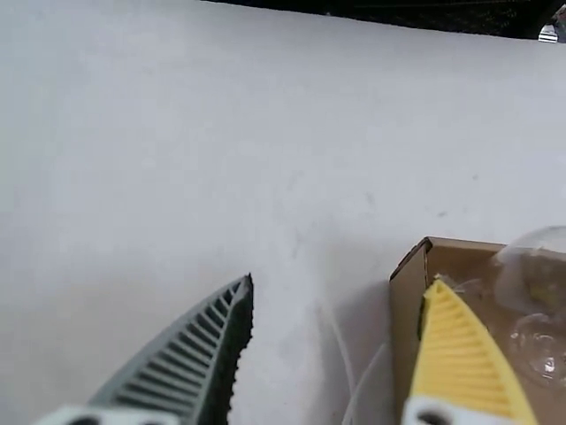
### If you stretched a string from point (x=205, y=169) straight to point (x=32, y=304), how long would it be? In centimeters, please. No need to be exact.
10

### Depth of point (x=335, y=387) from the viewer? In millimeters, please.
179

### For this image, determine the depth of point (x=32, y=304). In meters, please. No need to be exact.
0.18

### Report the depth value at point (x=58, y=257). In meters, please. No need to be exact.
0.19

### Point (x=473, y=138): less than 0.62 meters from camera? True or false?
true

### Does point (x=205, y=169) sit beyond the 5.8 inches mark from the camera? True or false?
true

